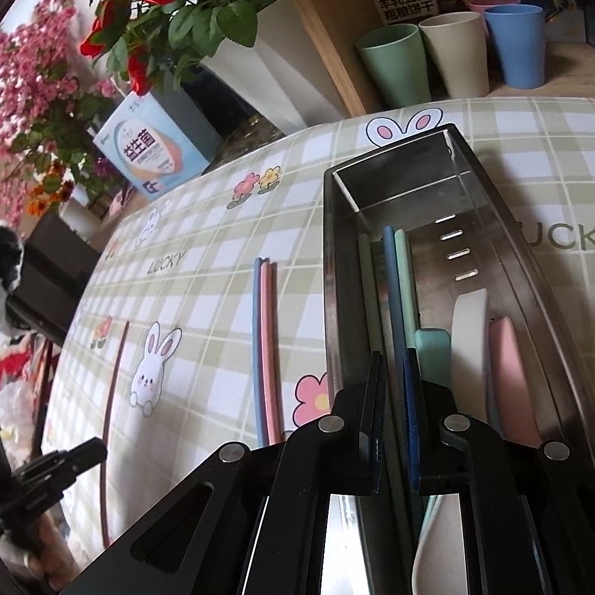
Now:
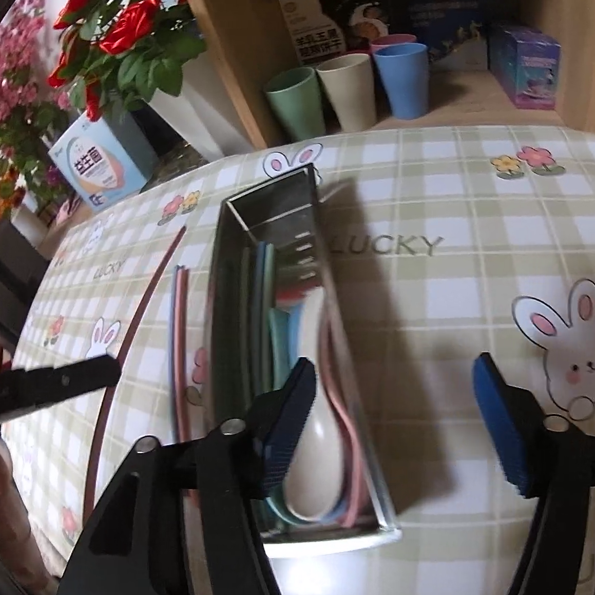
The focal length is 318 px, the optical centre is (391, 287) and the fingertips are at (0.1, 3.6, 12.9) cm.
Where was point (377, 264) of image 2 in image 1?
[561, 262]
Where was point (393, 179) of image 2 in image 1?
[546, 154]
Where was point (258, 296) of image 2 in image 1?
[396, 300]
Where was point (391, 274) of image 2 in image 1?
[583, 277]
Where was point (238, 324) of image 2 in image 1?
[368, 339]
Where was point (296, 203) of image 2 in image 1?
[428, 177]
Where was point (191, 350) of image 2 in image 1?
[288, 377]
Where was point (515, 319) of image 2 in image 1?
out of view
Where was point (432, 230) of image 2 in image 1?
out of view
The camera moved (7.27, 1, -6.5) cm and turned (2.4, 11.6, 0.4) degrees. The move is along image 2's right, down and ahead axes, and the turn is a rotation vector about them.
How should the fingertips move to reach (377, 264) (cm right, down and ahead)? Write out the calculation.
Match in image 1: (561, 262)
Lens distortion: too large to triangulate
Estimated depth ≈ 24.3 cm
Right of the camera = (x - centre x) * depth / focal length = (377 - 391) * 24.3 / 318 = -1.1 cm
Down from the camera = (y - centre y) * depth / focal length = (264 - 287) * 24.3 / 318 = -1.8 cm
Offset = (right, down, depth) - fingertips = (-1.1, -1.8, 24.3) - (0.1, 3.6, 12.9) = (-1.2, -5.4, 11.4) cm
If I closed now, would that point be between the fingertips? no
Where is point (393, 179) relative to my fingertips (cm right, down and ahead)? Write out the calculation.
Match in image 1: (546, 154)
Lens distortion: too large to triangulate
Estimated depth ≈ 29.9 cm
Right of the camera ≈ 0.2 cm
Down from the camera ≈ -10.5 cm
Offset = (right, down, depth) - fingertips = (0.2, -10.5, 29.9) - (0.1, 3.6, 12.9) = (0.1, -14.1, 17.0) cm
If I closed now, would that point be between the fingertips? no
